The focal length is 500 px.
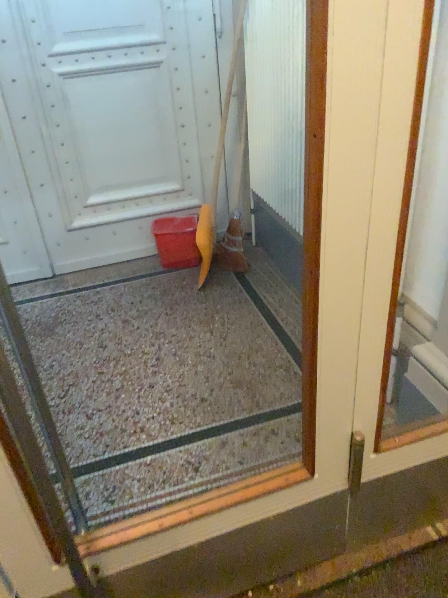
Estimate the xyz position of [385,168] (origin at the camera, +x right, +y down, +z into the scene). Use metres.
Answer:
(0.28, -0.22, 0.87)

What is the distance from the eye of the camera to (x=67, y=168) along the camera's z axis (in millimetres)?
2748

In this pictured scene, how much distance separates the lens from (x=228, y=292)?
114 inches

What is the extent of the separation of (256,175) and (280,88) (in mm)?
595

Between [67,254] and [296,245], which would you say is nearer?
[296,245]

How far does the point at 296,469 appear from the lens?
126 centimetres

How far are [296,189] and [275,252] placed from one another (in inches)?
21.0

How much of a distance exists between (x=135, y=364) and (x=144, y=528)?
1.25 m

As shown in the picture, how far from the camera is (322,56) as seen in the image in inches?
29.7

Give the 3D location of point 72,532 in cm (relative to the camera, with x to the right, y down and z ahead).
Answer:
(-47, 76, 156)

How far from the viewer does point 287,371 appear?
2.23m

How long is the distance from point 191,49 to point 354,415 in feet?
7.87

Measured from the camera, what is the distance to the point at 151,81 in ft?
9.38

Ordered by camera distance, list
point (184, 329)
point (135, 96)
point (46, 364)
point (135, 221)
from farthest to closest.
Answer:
point (135, 221) > point (135, 96) > point (184, 329) > point (46, 364)

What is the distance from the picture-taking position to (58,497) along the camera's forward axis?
1.28m

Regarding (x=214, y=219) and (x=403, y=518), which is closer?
(x=403, y=518)

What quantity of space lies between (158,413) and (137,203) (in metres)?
1.51

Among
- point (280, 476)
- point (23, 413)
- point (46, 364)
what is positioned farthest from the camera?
point (46, 364)

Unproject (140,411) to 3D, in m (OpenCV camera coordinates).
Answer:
(-0.35, 0.50, 2.09)

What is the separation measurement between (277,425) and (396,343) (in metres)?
0.56

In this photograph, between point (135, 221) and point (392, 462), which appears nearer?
point (392, 462)

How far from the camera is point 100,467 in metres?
1.84

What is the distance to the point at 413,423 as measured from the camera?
1.64m
